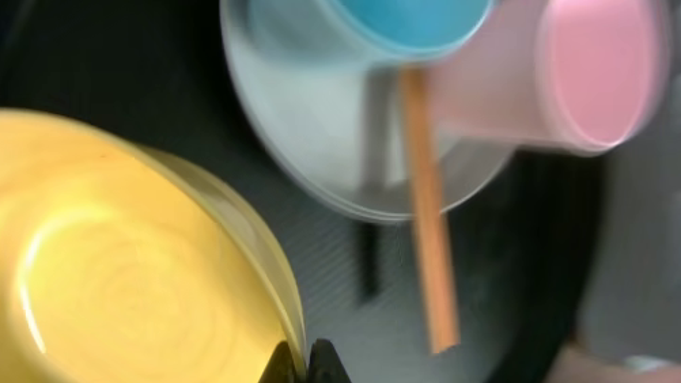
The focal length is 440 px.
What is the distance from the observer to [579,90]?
185 mm

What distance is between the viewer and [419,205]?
0.743 feet

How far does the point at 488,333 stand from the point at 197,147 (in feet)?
0.720

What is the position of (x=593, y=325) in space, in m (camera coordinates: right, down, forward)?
(0.184, 0.098, 0.330)

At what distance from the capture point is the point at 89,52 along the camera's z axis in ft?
0.578

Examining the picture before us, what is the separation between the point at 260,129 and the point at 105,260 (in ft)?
0.302

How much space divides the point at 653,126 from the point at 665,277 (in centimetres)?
9.5

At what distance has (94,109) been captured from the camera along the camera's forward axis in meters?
0.177

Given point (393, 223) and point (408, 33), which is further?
point (393, 223)

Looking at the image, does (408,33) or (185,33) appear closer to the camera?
(408,33)

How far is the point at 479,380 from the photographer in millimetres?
292

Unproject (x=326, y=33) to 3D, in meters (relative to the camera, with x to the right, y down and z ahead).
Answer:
(-0.005, -0.050, 0.141)

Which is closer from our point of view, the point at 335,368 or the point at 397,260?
the point at 335,368

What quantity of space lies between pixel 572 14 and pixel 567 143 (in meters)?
0.050

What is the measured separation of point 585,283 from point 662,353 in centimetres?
6.2

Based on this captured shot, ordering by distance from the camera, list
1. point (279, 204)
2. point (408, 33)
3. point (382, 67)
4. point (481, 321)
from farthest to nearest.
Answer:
point (481, 321), point (382, 67), point (279, 204), point (408, 33)

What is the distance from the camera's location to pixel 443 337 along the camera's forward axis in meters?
0.228

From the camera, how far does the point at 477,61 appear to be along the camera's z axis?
7.76 inches

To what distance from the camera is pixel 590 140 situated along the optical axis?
0.187 metres

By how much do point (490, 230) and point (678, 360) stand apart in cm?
14.4

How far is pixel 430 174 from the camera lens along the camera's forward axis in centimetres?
23.0

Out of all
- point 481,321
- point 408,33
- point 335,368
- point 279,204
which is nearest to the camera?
point 335,368

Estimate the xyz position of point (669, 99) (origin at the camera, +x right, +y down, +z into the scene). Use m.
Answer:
(0.198, -0.055, 0.281)
